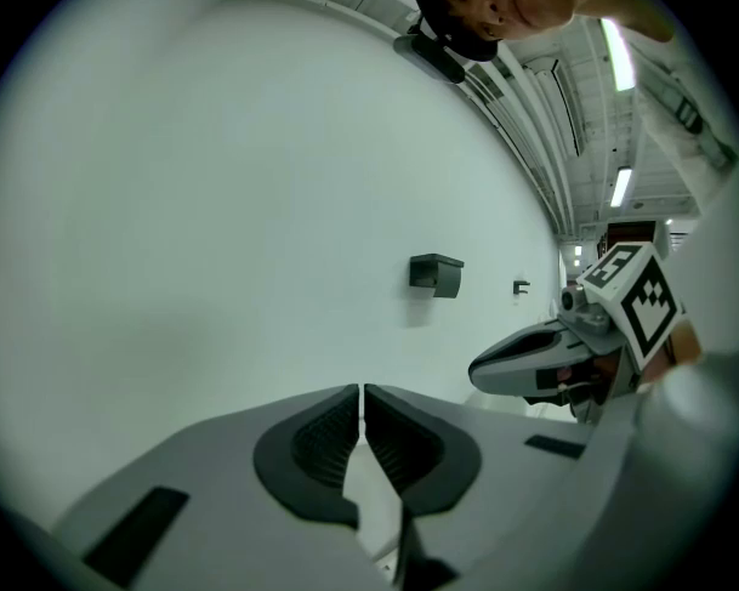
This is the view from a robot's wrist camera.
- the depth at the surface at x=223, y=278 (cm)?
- 32.7 centimetres
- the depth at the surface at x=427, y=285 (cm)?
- 56.0 centimetres
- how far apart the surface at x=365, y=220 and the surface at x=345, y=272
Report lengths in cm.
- 16.7 centimetres
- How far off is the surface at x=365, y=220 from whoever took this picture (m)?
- 0.503 metres
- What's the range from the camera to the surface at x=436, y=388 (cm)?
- 71.3 centimetres
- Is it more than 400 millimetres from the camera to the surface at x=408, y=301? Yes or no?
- yes
